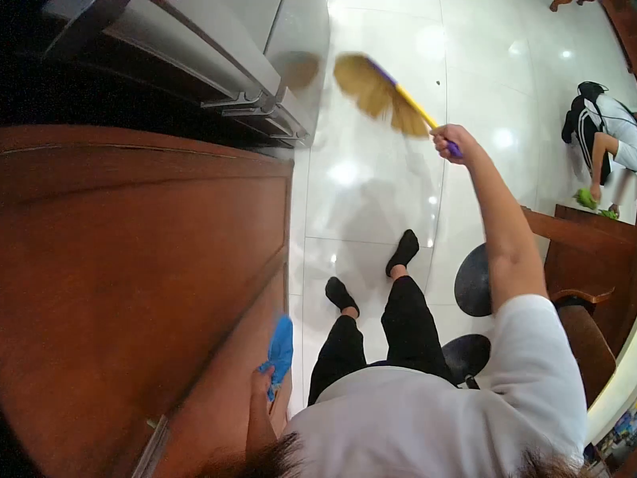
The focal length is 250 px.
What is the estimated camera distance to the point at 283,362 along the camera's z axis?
0.626m

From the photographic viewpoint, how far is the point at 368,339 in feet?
3.149

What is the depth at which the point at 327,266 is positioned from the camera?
1.144m

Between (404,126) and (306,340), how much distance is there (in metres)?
1.175

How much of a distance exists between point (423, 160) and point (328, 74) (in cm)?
58.8

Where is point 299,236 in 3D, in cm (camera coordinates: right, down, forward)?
(-8.7, -1.3, 112.5)

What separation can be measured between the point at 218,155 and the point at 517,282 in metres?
0.553

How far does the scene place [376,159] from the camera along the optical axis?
3.260ft

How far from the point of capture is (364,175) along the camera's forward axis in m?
1.024

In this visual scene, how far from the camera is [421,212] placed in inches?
40.05

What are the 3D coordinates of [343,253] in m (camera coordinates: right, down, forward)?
(0.113, 0.066, 1.106)

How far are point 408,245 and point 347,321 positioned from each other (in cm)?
43.7

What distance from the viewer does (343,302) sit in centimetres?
116.3

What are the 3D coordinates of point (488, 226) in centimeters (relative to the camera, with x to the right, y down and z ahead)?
(26.1, -1.9, 31.4)

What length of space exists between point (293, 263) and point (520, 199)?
4.022ft

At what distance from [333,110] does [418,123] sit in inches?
14.92

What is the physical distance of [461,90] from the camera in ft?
2.828

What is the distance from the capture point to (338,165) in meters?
1.030
